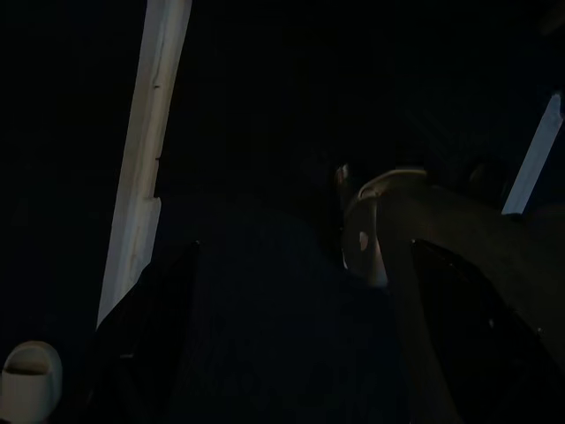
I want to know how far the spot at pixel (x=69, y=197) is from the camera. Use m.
0.572 meters or so.

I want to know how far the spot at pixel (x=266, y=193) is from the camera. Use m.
0.610 meters or so.

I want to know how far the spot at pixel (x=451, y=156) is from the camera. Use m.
0.616 meters or so.

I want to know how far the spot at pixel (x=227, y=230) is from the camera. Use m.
0.616 meters or so.

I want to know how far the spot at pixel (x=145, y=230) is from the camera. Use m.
0.589 meters or so.

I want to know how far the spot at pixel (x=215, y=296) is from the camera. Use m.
0.636 meters or so.

